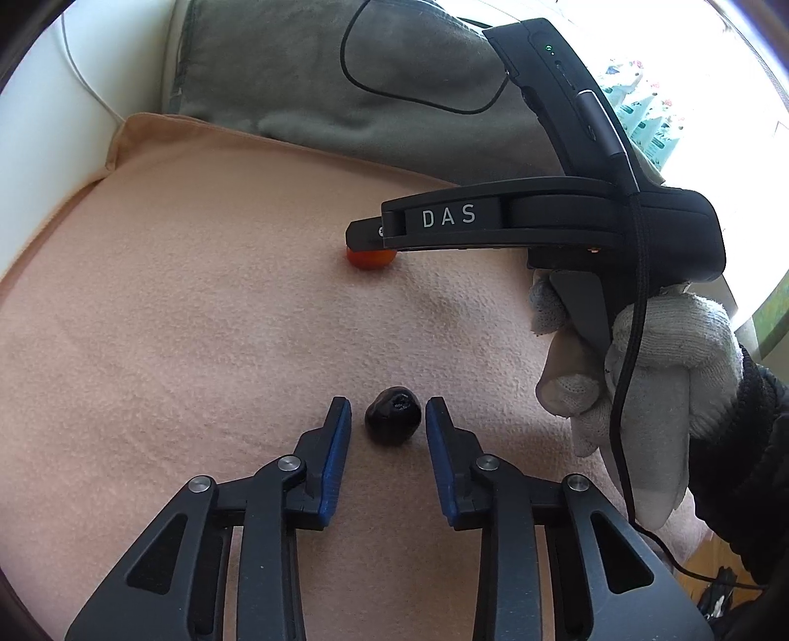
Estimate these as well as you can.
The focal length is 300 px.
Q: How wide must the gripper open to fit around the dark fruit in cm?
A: 2.1 centimetres
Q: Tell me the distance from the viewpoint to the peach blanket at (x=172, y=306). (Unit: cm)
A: 12.5 centimetres
